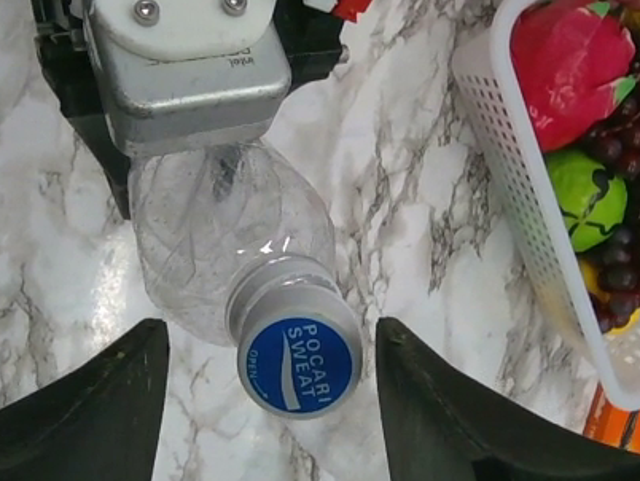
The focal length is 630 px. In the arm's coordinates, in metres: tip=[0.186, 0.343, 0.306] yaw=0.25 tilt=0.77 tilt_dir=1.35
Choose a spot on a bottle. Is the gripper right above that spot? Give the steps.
Bottle: at (233, 228)
Where the gripper would land: (270, 331)
Offset right in the picture ≈ 0.001 m
Offset up in the picture ≈ 0.020 m
Picture right, in the arm's axes = (cos(yaw), sin(yaw)) = (cos(0.25), sin(0.25)) = (0.969, 0.247)
Picture up, in the arm's axes = (-sin(yaw), cos(yaw)) = (-0.247, 0.969)
Move = offset right · picture right + offset up · picture up = 0.001 · (0.969, 0.247) + 0.020 · (-0.247, 0.969) = (-0.004, 0.020) m
Target = tip + move = (0.186, 0.343) + (-0.004, 0.020) = (0.182, 0.363) m
Distance to move = √((-0.004)² + 0.020²) = 0.02040 m
Lined up (within 0.02 m)? 0.02040 ≥ 0.02, so no
